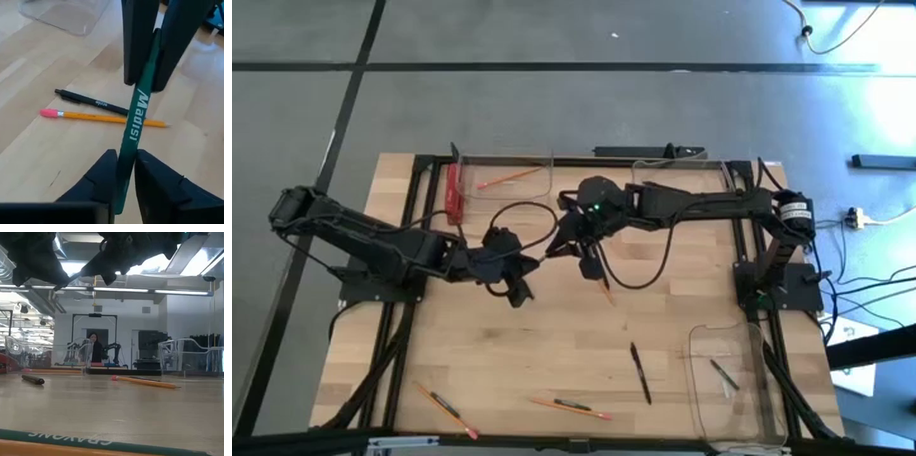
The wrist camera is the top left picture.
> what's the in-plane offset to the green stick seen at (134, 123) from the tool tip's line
0.2 cm right, then 2.3 cm up.
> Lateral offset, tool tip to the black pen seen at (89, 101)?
3.5 cm left.
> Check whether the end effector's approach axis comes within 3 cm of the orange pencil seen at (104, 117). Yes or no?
No.
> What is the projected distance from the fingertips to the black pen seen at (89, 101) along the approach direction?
~23.5 cm.
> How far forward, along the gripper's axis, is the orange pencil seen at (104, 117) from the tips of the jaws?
~21.8 cm.
